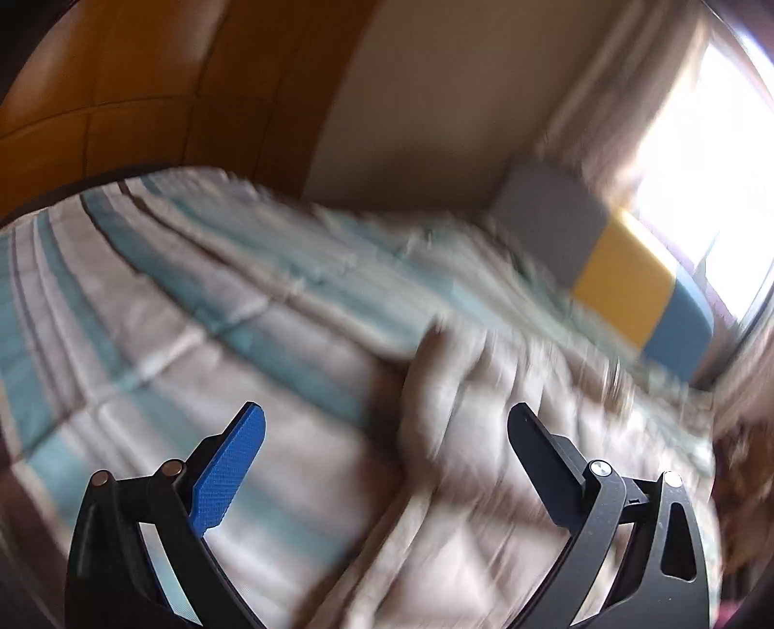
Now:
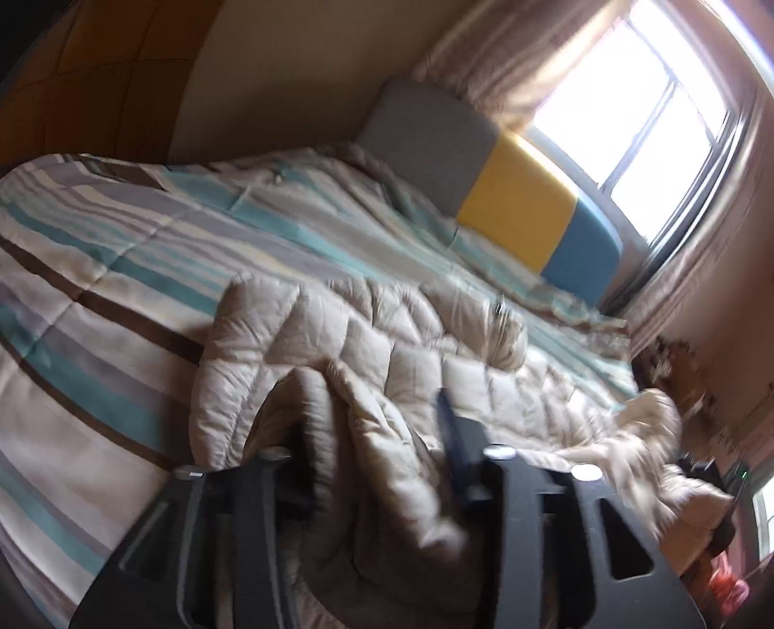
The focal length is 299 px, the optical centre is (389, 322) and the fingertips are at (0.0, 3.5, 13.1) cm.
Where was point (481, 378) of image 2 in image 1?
[600, 423]
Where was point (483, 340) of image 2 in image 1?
[601, 395]
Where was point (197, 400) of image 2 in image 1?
[412, 409]
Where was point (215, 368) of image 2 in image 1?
[428, 386]
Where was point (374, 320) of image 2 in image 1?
[527, 369]
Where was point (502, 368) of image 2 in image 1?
[613, 419]
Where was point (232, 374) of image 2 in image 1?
[440, 393]
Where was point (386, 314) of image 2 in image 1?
[535, 365]
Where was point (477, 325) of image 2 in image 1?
[598, 383]
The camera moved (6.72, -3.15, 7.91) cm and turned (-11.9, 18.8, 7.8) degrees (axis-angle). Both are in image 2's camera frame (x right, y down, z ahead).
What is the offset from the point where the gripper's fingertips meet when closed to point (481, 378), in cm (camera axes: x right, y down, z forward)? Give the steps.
Match in image 1: (600, 423)
Lens distortion: too large to triangulate
Depth by eye ≈ 28.6 cm
Right of the camera ≈ 9.2 cm
Down from the camera ≈ 5.6 cm
Offset = (right, down, depth) - fingertips = (9.2, 5.6, 28.6) - (0.0, 3.5, 13.1) = (9.2, 2.1, 15.5) cm
Would the fingertips close on that exact spot? no
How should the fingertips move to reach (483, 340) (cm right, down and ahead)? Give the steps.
Match in image 1: (601, 395)
Lens distortion: too large to triangulate
Depth by eye ≈ 34.2 cm
Right of the camera ≈ 11.1 cm
Down from the camera ≈ 2.2 cm
Offset = (right, down, depth) - fingertips = (11.1, 2.2, 34.2) - (0.0, 3.5, 13.1) = (11.1, -1.3, 21.1) cm
Would the fingertips close on that exact spot? no
